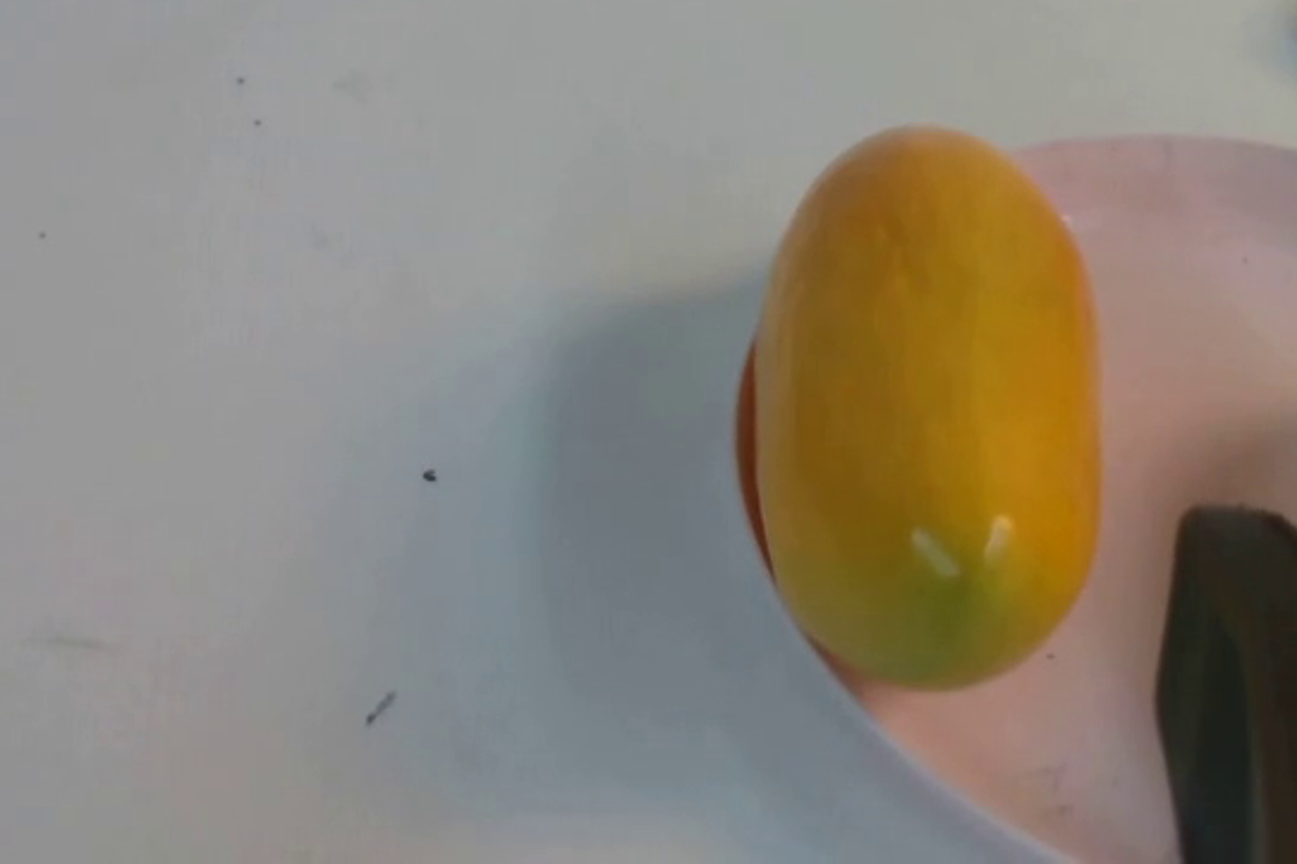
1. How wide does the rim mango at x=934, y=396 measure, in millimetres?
approx. 50 millimetres
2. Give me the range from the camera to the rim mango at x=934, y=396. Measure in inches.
approx. 7.7 inches
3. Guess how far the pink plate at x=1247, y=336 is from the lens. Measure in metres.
approx. 0.303 metres
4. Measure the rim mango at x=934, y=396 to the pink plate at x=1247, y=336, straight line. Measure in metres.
approx. 0.134 metres
